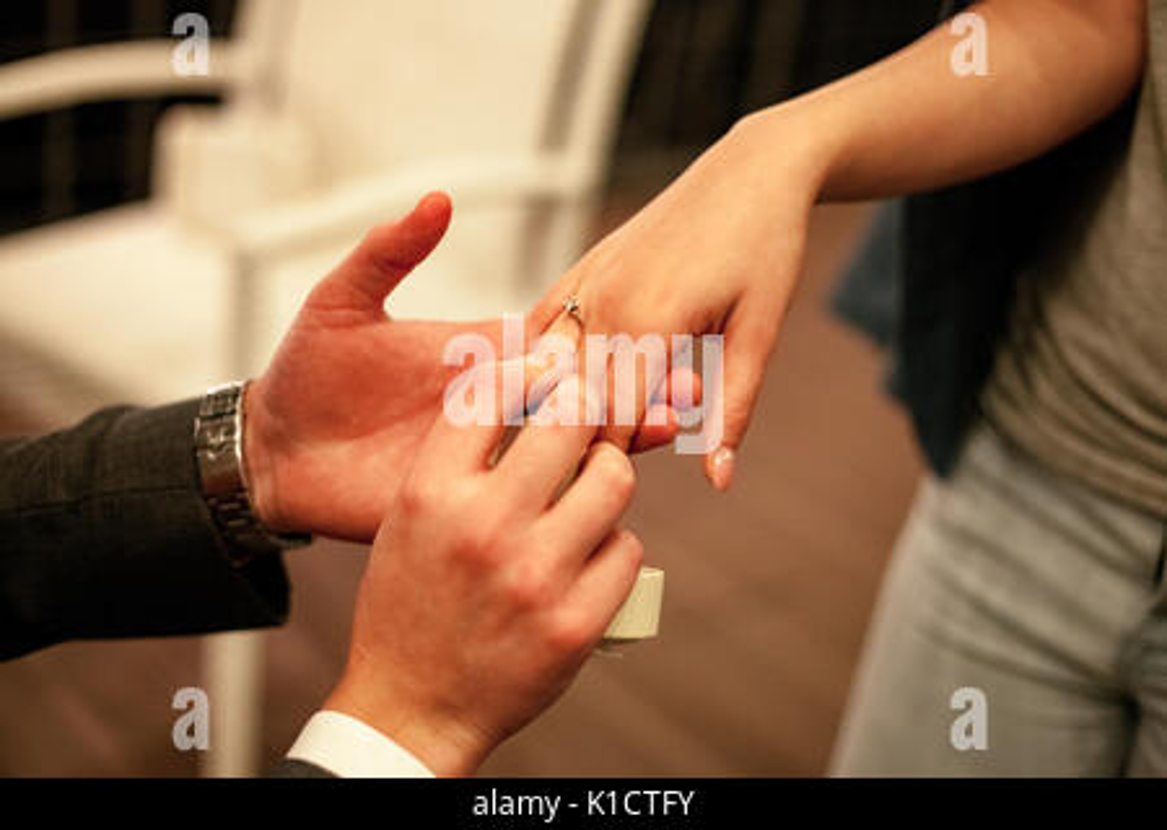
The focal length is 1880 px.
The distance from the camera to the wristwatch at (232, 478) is 68.7cm.
